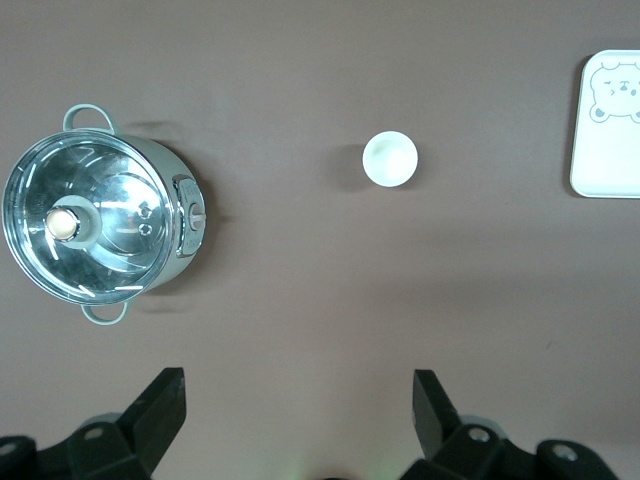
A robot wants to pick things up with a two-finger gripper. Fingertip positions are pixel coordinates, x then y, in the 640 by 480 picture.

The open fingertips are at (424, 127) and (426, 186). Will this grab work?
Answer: No

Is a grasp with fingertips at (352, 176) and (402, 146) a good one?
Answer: No

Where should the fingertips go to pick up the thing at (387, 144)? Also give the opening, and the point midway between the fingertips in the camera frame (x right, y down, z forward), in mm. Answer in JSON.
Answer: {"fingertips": [[373, 134], [399, 187]], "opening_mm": 90, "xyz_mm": [97, -128, 594]}

